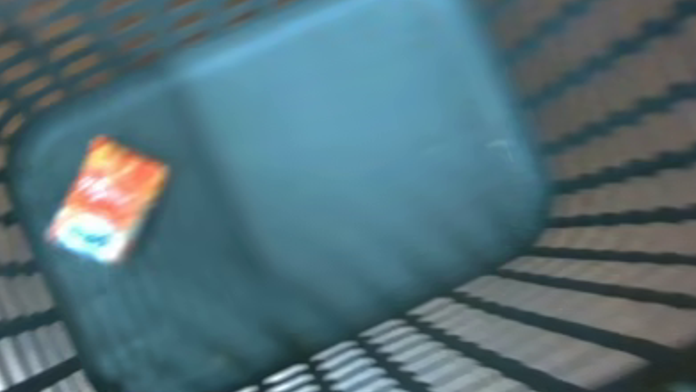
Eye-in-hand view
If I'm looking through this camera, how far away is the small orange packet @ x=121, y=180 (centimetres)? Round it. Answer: 38 centimetres
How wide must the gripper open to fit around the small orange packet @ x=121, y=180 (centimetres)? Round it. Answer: 5 centimetres
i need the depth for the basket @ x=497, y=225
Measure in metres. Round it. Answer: 0.43 metres
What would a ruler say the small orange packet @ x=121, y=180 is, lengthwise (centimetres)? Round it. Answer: 7 centimetres
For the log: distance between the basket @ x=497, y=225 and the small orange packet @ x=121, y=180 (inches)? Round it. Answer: 11 inches
